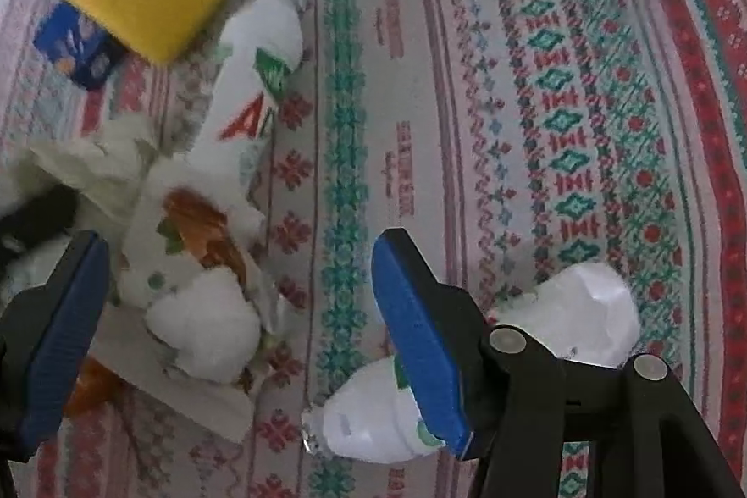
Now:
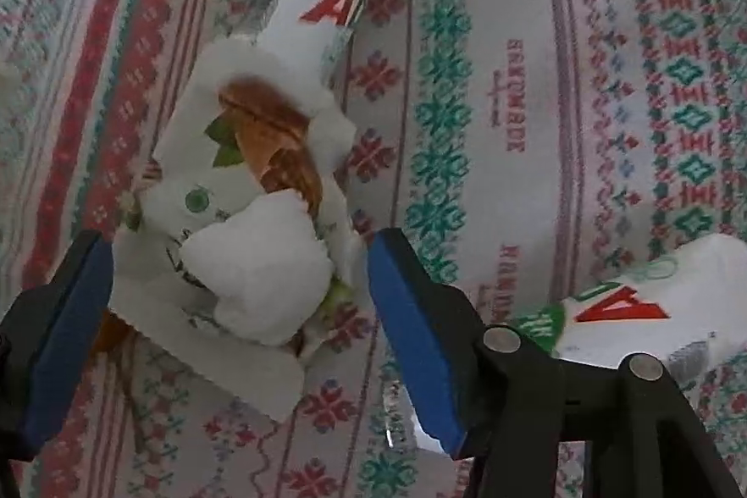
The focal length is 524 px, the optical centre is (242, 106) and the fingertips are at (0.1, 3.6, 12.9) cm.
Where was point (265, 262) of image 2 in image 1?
[207, 321]
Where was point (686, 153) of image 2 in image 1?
[564, 194]
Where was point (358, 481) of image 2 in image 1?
[309, 490]
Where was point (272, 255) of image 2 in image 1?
[212, 315]
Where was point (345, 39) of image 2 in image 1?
[259, 146]
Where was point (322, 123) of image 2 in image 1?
[236, 217]
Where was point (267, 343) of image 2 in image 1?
[220, 382]
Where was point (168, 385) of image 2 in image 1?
[158, 424]
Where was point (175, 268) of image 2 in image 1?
[147, 332]
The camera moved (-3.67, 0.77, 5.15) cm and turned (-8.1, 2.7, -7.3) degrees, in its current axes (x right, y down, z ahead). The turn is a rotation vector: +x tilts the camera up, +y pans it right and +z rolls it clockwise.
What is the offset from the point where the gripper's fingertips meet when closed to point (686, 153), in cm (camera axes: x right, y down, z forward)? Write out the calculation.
In image 1: (564, 194)
Lens distortion: too large to triangulate
Estimated depth ≈ 12.5 cm
Right of the camera ≈ 14.5 cm
Down from the camera ≈ 1.6 cm
From the fingertips = (right, down, depth) - fingertips = (14.5, 1.6, 12.5) - (0.1, 3.6, 12.9) = (14.4, -2.0, -0.4) cm
Between the fingers? no
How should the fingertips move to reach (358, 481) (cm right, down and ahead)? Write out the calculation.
In image 1: (309, 490)
Lens distortion: too large to triangulate
Estimated depth ≈ 13.2 cm
Right of the camera ≈ 3.7 cm
Down from the camera ≈ 11.9 cm
From the fingertips = (right, down, depth) - fingertips = (3.7, 11.9, 13.2) - (0.1, 3.6, 12.9) = (3.6, 8.3, 0.3) cm
Between the fingers? no
